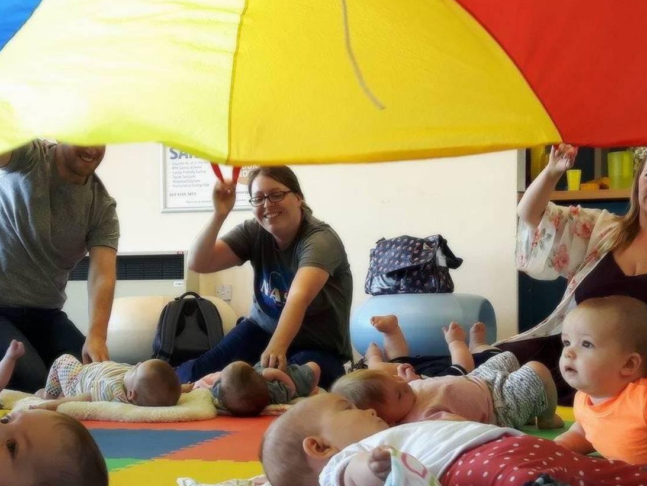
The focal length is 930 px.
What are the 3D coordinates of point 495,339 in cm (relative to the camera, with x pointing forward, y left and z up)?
(395, -71, -40)

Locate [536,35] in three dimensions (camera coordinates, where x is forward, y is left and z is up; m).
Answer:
(1.43, -0.32, 0.31)

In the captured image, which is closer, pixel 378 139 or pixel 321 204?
pixel 378 139

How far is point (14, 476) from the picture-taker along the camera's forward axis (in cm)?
104

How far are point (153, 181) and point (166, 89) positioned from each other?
362 centimetres

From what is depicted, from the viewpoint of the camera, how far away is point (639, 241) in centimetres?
239

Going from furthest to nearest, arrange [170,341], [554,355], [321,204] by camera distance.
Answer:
[321,204] > [170,341] > [554,355]

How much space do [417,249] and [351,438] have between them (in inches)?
109

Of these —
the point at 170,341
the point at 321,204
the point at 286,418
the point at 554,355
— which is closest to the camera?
the point at 286,418

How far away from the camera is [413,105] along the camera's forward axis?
154cm

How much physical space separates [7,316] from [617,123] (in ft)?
6.36

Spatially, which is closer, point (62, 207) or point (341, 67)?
point (341, 67)

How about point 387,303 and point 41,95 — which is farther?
point 387,303

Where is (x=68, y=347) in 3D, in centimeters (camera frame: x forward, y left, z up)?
(281, 78, -32)

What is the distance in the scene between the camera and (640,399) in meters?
1.62

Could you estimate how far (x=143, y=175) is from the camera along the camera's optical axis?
16.9 feet

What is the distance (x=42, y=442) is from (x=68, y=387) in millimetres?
1690

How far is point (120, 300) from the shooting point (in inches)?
179

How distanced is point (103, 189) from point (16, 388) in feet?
2.18

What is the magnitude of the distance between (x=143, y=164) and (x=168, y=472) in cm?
364

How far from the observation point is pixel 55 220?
104 inches

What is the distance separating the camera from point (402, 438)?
1243mm

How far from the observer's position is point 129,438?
214cm
